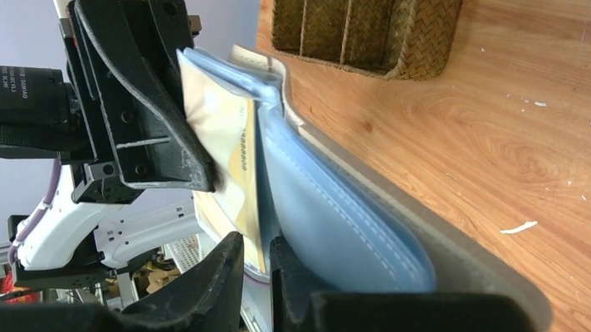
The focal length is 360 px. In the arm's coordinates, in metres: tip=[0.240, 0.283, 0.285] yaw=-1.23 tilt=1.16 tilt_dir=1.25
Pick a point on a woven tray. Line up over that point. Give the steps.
Woven tray: pixel (383, 38)
Spot straight below the gripper: (571, 170)
Error right in the image: about -0.195 m
Error up in the image: about 0.119 m
Image right, in the arm's axes = (cos(yaw), sin(yaw)) = (cos(-1.23), sin(-1.23)) = (0.334, -0.942)
Image up, in the arm's axes = (-sin(yaw), cos(yaw)) = (0.942, 0.334)
Move = error right * image right + error up * image up = -0.195 * (0.334, -0.942) + 0.119 * (0.942, 0.334) = (0.047, 0.223) m
Goal = tip + move = (0.240, 0.283) + (0.047, 0.223) = (0.287, 0.506) m
Length of the move = sqrt(0.047^2 + 0.223^2) = 0.228 m
Lined up before the move (within 0.02 m)? 0.228 >= 0.02, so no
